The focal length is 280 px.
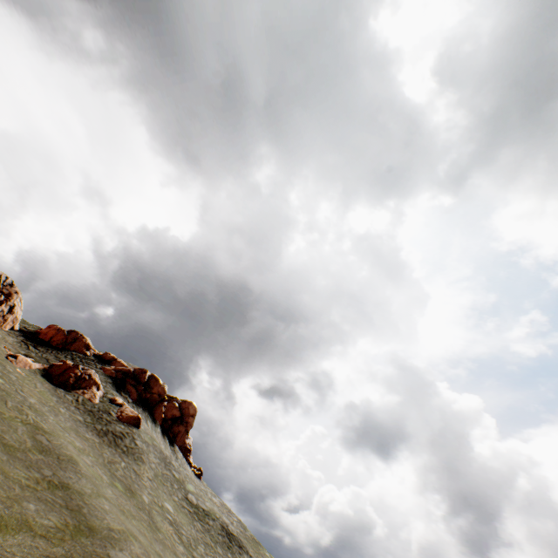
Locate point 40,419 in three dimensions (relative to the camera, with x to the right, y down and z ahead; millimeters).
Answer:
(-15972, 9431, 18688)

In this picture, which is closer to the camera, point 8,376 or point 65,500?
point 65,500

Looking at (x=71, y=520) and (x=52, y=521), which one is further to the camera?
(x=71, y=520)

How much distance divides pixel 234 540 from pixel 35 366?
26914mm

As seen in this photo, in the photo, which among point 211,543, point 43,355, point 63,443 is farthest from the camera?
point 43,355

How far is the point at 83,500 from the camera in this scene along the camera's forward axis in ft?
43.9

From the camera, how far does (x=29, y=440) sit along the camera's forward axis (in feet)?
50.0

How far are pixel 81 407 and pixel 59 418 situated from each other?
232 inches

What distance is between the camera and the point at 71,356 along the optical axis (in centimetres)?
3906

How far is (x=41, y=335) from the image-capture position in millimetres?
41281

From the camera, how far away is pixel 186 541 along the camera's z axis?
20891 millimetres

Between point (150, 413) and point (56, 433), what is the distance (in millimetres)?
23947

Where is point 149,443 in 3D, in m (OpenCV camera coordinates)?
(-14.10, 17.89, 30.38)

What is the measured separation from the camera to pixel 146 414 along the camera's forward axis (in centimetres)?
3831

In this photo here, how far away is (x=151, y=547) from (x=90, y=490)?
4410 millimetres

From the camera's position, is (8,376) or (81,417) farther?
(81,417)

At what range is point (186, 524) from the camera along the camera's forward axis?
23359mm

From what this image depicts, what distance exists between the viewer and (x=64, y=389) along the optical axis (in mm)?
29234

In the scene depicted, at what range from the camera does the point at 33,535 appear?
375 inches

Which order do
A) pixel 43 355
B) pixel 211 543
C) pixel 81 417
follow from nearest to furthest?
pixel 211 543 → pixel 81 417 → pixel 43 355

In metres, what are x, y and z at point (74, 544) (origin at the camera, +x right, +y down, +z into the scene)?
(-7.56, 9.81, 10.31)

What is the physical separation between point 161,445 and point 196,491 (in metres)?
7.58

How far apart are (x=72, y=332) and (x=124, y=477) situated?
30.6 m
